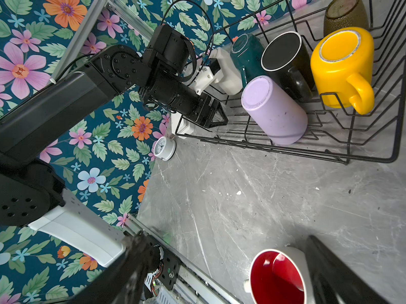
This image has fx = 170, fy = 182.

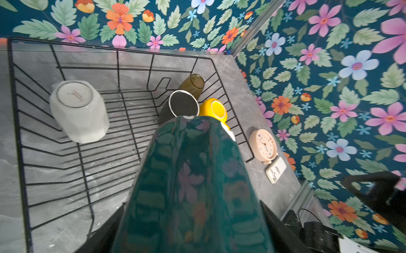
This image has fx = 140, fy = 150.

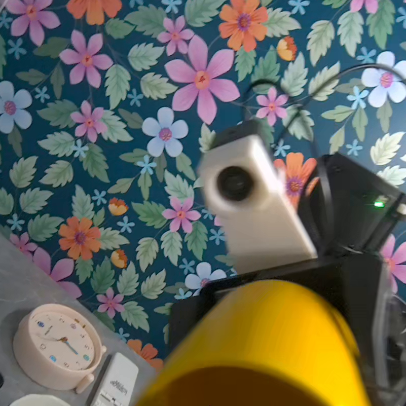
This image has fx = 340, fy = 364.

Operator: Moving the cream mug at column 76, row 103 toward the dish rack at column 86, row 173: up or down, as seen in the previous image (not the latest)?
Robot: down
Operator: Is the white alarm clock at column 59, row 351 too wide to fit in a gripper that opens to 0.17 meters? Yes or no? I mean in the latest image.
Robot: no
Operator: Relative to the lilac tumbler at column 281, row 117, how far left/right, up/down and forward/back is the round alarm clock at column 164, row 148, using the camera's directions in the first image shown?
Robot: 0.327 meters to the left, 0.052 meters down and 0.359 meters forward
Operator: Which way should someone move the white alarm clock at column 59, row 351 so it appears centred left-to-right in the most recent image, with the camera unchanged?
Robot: right
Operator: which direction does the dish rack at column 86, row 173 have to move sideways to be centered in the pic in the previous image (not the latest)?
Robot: right
